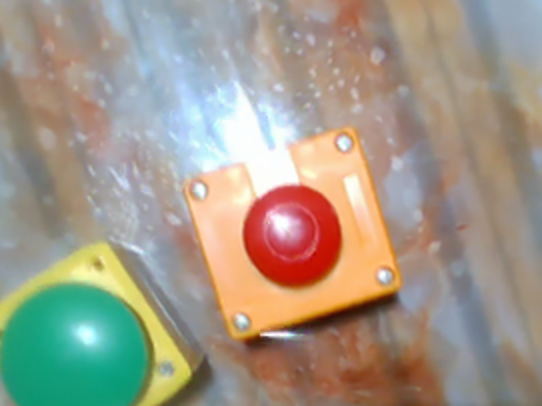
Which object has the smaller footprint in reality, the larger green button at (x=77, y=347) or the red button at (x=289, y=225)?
The red button
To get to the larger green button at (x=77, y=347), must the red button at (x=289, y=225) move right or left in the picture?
Left
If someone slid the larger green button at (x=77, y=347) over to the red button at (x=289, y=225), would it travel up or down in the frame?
Up
